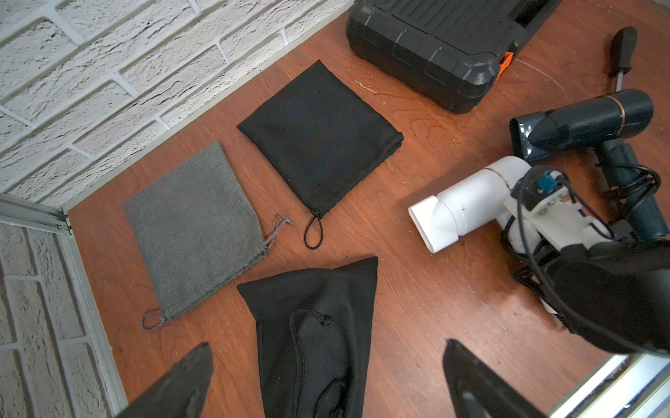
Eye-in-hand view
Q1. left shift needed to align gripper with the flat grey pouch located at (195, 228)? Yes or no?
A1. yes

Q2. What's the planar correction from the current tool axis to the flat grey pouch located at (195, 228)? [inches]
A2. 9.1 in to the left / 4.5 in down

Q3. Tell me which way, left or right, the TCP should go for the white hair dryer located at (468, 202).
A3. right

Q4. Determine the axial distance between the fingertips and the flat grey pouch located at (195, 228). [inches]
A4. approx. 11.5 in

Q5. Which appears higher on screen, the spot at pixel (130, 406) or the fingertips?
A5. the fingertips

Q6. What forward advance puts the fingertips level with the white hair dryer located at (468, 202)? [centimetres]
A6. approx. 22.7 cm

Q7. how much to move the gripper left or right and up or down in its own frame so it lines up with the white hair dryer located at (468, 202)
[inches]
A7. 7.3 in to the right / 1.6 in down

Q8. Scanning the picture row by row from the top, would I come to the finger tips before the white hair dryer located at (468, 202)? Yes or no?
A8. no

